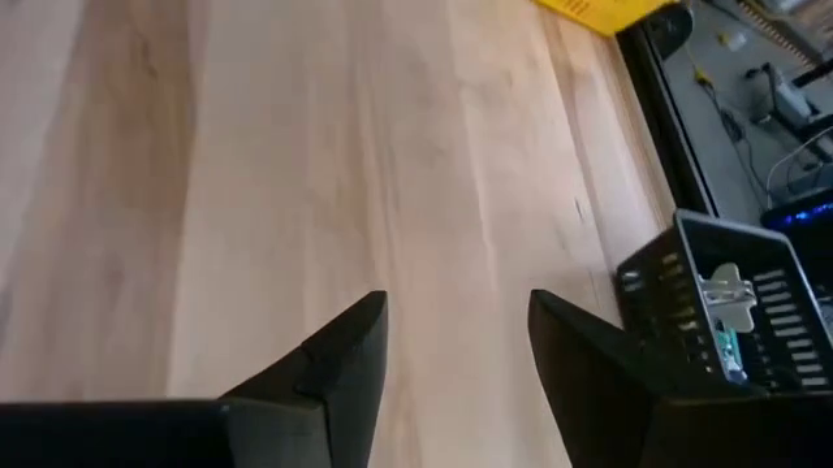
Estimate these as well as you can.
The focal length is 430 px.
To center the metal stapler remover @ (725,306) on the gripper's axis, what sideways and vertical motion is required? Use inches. right by 5.8, down by 2.3
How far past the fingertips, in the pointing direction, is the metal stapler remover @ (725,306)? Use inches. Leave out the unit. 3.9
